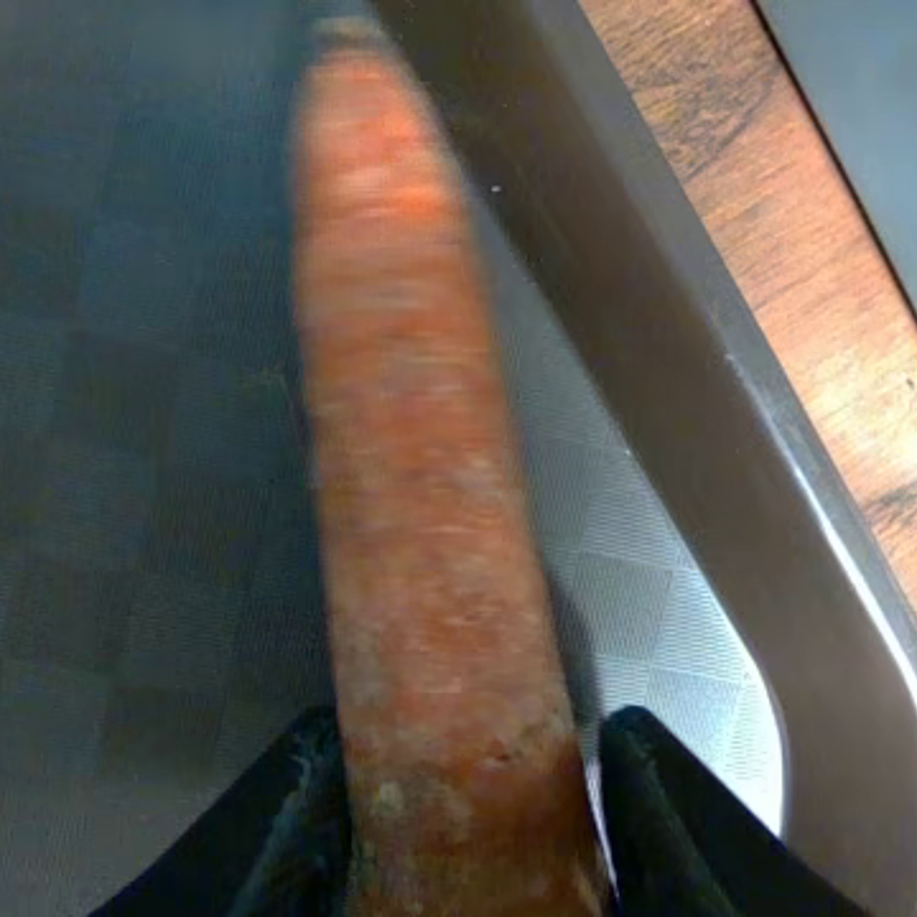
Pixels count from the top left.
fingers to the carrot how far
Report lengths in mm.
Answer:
~19 millimeters
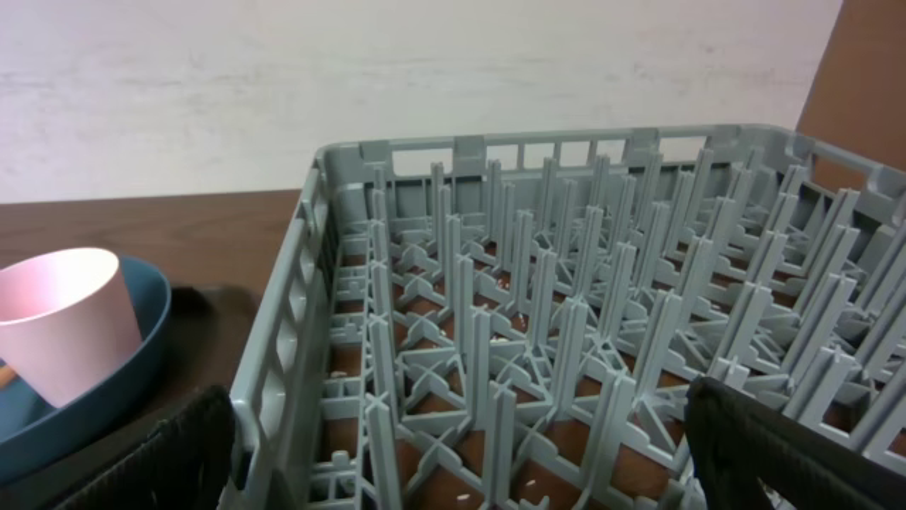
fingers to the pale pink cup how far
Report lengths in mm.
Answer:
~268 millimeters
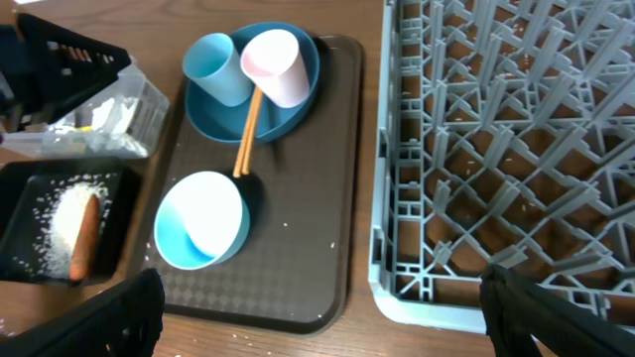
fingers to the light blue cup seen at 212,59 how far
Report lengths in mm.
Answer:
~440 millimeters
